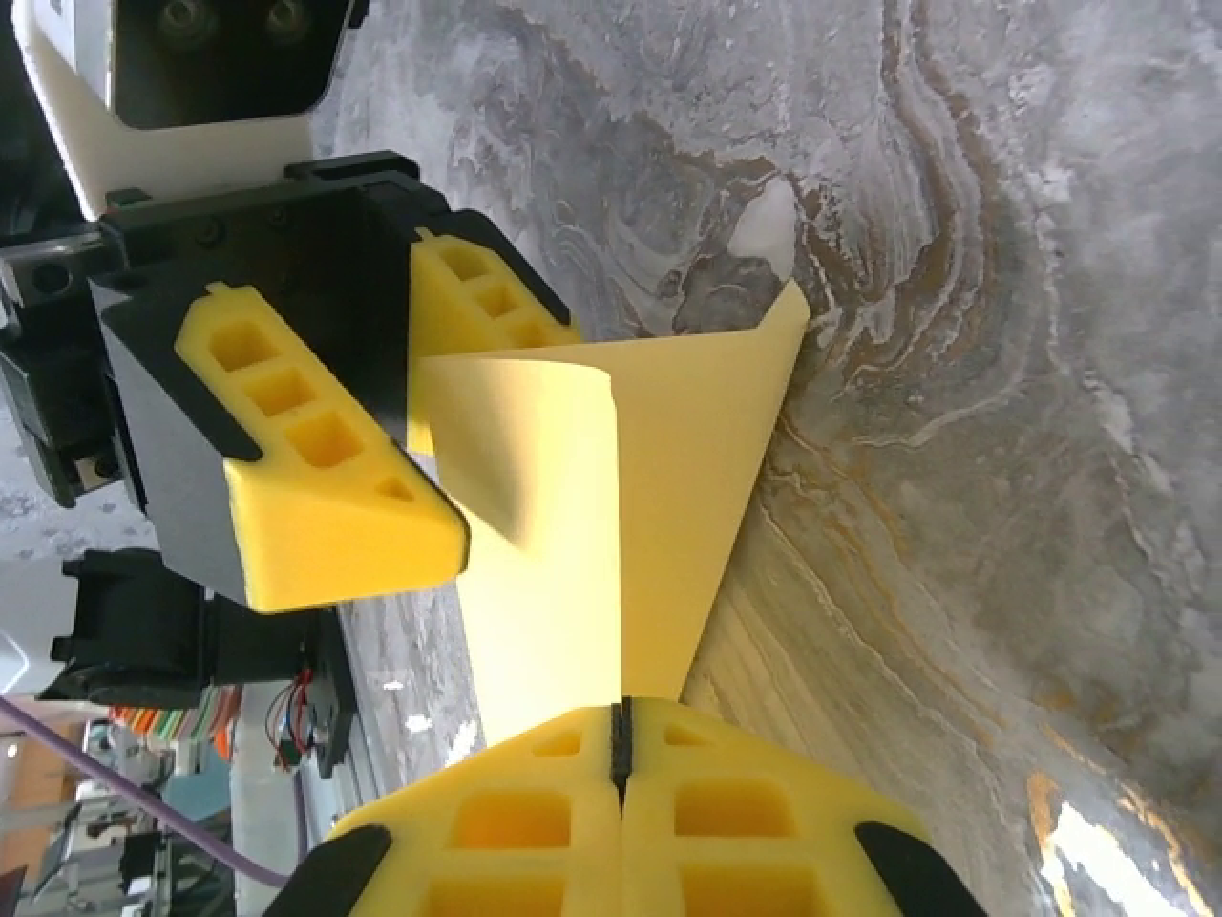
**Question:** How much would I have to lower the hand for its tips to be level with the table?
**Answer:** 5.0 centimeters

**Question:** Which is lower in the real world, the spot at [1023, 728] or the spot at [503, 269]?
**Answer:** the spot at [1023, 728]

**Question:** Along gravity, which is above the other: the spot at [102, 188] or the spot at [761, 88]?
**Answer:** the spot at [102, 188]

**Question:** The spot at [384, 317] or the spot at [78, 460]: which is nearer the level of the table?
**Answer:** the spot at [384, 317]

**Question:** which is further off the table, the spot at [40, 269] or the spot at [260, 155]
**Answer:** the spot at [40, 269]

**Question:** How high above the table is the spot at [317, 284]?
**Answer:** 7.2 centimeters

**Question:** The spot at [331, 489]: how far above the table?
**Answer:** 7.7 centimeters

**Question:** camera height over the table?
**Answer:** 10.3 centimeters

